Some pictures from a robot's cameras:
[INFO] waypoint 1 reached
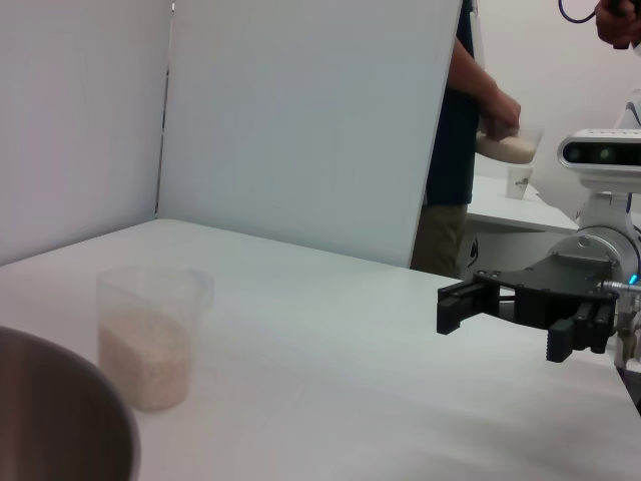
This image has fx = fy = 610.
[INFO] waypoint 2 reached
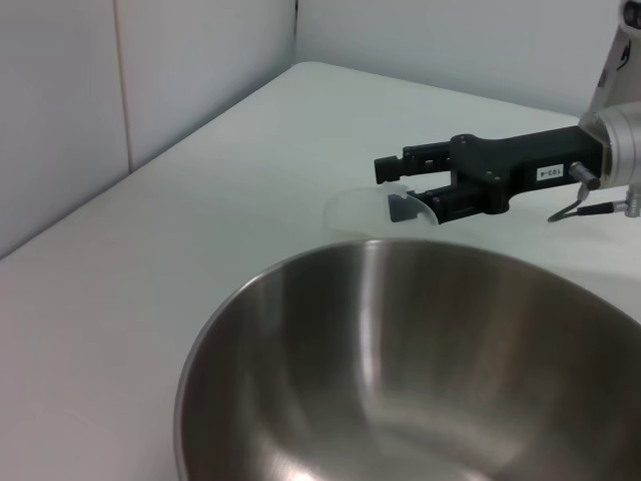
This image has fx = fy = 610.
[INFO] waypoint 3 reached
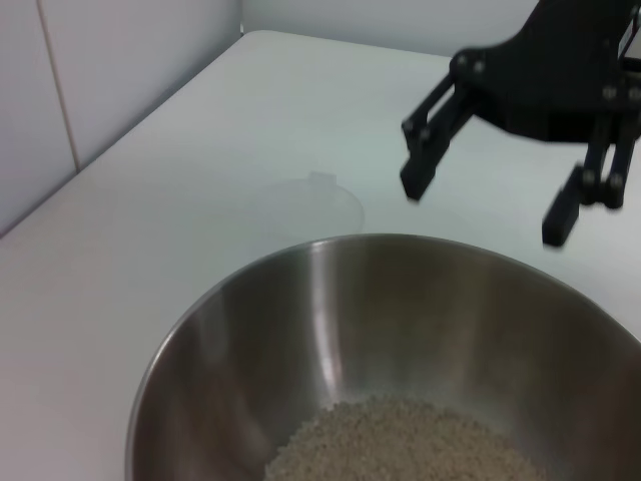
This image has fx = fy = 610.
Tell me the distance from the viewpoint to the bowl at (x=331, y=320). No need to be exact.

around 33 cm

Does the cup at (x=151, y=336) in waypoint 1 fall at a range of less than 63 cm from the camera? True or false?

true

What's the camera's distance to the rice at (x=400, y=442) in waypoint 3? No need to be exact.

around 32 cm

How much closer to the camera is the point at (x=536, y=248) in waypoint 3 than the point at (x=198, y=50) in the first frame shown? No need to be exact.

39 cm

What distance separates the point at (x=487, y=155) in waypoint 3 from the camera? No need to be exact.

around 55 cm

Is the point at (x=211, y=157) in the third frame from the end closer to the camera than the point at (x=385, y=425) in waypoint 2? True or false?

false

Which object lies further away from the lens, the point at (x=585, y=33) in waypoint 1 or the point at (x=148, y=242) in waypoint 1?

the point at (x=585, y=33) in waypoint 1

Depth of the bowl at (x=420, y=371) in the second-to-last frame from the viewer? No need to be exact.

around 34 cm

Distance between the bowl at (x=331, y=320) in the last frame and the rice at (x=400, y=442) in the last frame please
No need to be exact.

around 7 cm

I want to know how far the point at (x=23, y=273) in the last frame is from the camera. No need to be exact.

around 42 cm

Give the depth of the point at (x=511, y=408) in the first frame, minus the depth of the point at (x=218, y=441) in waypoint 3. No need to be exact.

17 cm

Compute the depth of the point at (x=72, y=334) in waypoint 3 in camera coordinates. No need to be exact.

around 38 cm

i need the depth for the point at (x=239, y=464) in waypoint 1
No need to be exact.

around 35 cm

